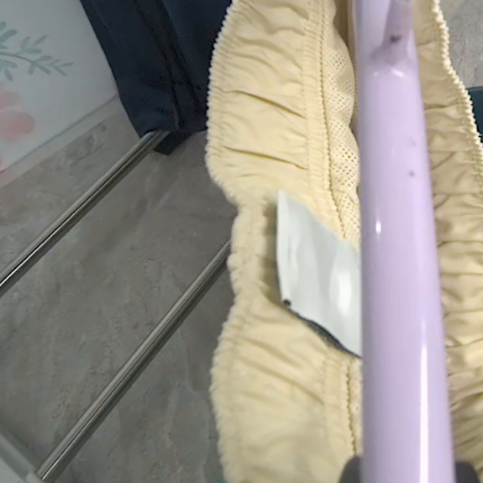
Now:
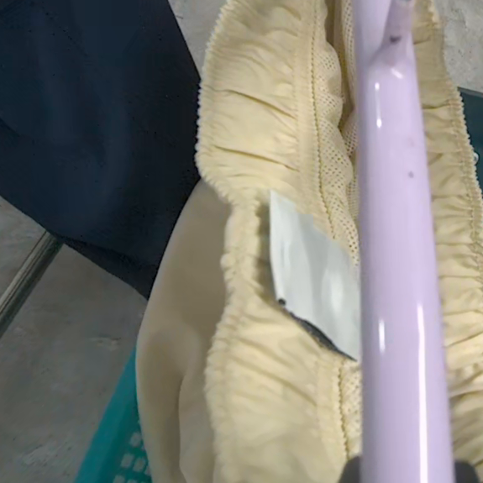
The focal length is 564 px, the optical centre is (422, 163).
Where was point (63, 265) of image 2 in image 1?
hidden
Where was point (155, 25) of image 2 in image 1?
hidden
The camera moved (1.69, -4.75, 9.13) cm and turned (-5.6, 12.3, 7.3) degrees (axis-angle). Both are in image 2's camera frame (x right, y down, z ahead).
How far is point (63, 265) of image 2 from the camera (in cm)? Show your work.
Same point in image 1: hidden, so can't triangulate
Estimated depth ≈ 45.5 cm
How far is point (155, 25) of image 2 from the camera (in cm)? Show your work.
Same point in image 1: hidden, so can't triangulate
Estimated depth ≈ 24.3 cm
